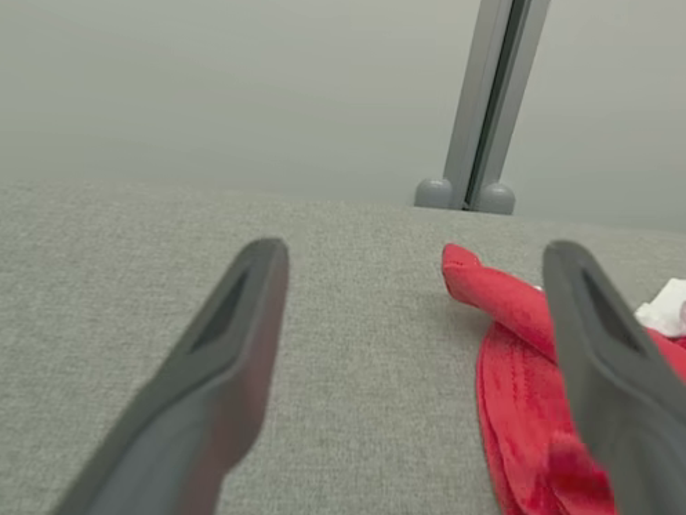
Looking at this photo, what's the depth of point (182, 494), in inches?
2.8
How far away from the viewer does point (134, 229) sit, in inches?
14.0
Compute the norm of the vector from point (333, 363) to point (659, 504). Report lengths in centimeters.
21.5
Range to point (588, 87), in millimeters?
657
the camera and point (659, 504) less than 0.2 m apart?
yes
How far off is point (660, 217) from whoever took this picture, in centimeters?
73.6
